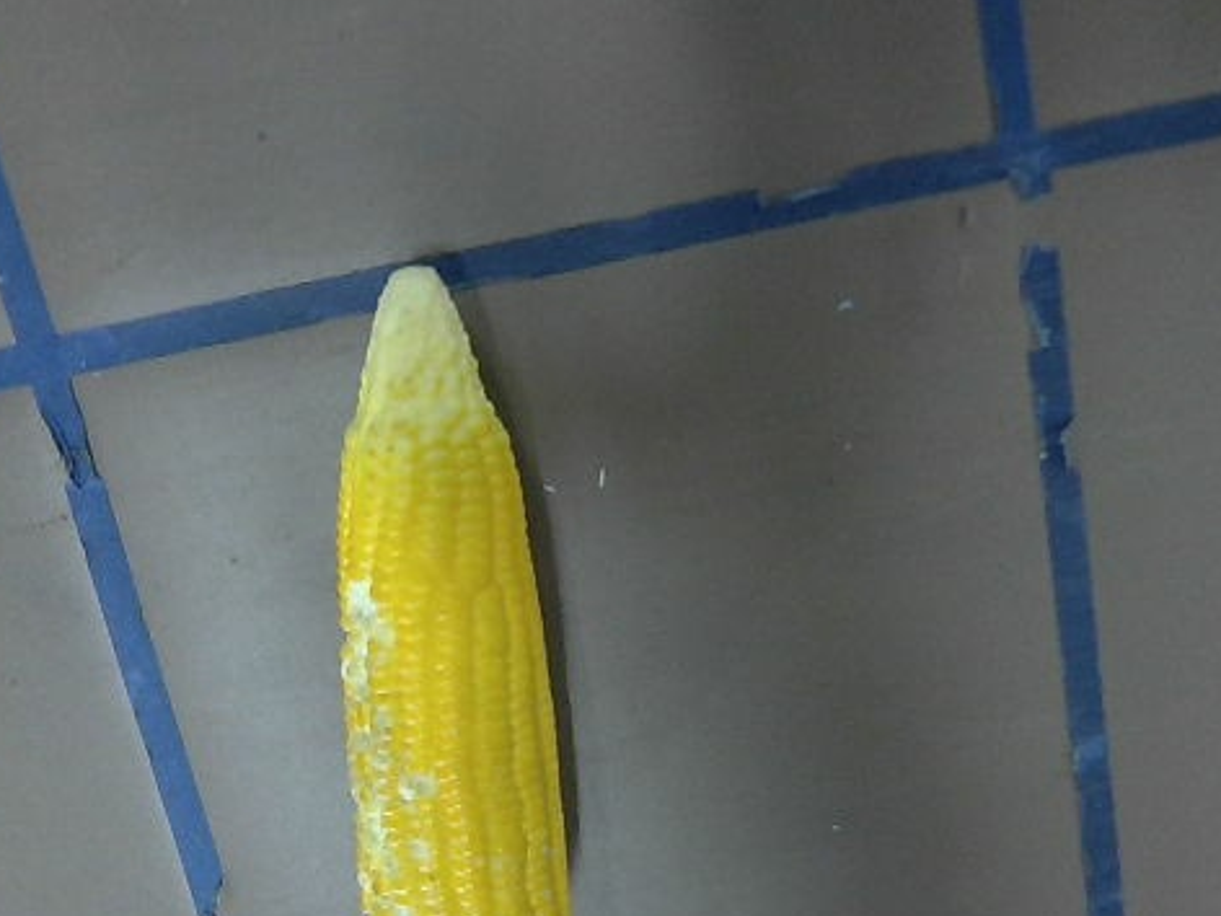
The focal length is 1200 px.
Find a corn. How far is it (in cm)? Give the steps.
Location: (453, 772)
Opposite edges: (343, 662), (541, 646)
Size in the image = sqrt((541 - 343)^2 + (662 - 646)^2) = 199 px
Real size: about 4.6 cm
Depth = focal length * real size / size in the image = 1200 * 4.6 / 199 = 27.7 cm
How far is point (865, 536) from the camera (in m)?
0.304
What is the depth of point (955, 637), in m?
0.311
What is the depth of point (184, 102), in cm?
27.4
